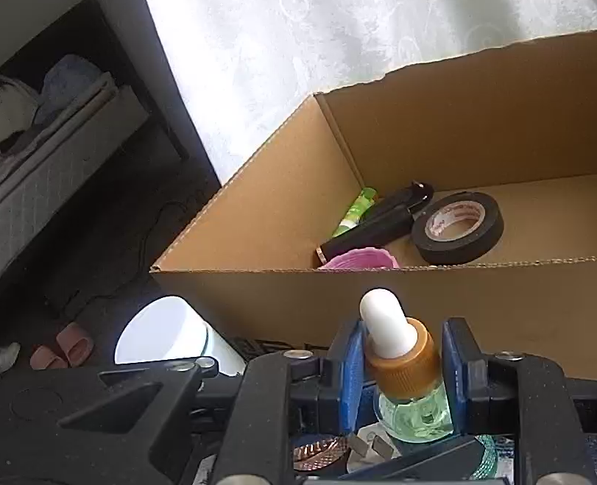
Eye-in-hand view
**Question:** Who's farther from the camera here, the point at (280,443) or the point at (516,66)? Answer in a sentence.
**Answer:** The point at (516,66) is the farther one.

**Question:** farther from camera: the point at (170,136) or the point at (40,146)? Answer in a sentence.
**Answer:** The point at (170,136) sits farther back.

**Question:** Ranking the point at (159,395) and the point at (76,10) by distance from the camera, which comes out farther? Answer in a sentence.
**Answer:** The point at (76,10) is more distant.

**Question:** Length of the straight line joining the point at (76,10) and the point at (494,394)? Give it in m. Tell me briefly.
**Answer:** About 2.401 m.

